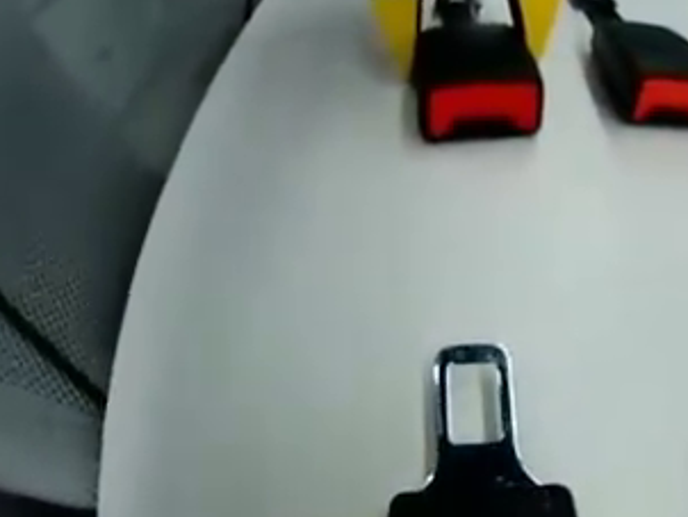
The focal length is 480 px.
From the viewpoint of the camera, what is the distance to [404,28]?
0.205 metres

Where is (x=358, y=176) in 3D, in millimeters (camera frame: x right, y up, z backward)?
(5, 34, -197)

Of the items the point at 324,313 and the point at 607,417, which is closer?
the point at 607,417

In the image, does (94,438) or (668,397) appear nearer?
(668,397)

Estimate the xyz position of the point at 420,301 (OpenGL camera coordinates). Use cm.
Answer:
(2.5, -1.4, -15.6)

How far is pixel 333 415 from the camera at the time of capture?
14.2 centimetres

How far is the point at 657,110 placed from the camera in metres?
0.171

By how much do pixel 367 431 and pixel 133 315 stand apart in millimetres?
114

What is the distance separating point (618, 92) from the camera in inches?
7.16

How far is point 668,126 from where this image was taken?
0.590ft

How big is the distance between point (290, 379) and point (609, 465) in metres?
0.102

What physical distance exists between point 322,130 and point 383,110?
2.9cm

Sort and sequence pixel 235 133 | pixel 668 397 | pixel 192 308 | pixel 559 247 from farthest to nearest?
pixel 235 133 > pixel 192 308 > pixel 559 247 > pixel 668 397

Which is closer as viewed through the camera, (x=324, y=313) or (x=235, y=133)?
(x=324, y=313)

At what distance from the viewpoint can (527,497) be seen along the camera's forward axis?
10.2 cm

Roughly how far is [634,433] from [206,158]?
0.219 m

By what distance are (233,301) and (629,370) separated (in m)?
0.139

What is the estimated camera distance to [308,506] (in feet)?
0.419

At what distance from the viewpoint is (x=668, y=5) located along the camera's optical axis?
0.830ft

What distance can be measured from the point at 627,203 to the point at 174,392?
0.181m

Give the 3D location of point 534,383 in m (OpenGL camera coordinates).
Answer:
(0.056, -0.036, -0.131)

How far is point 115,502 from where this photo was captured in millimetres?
146

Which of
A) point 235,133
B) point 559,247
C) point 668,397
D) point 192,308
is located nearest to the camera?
point 668,397
